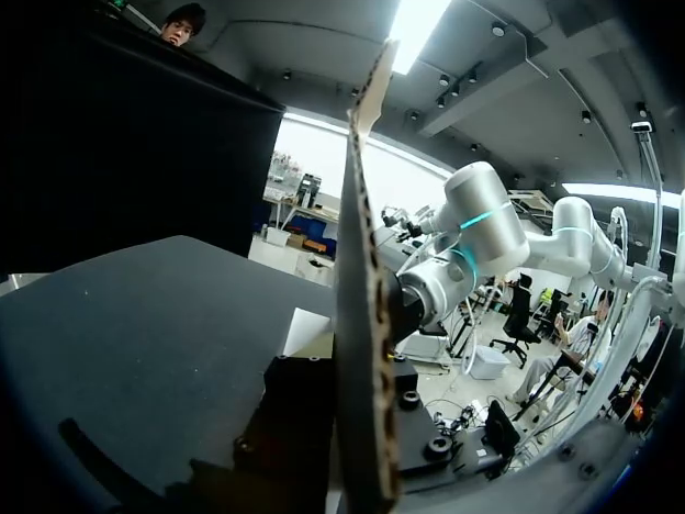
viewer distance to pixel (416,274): 0.3 m
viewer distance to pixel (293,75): 3.6 m
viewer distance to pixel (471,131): 3.5 m
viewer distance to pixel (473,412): 1.2 m
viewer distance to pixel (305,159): 4.6 m
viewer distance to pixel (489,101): 2.0 m
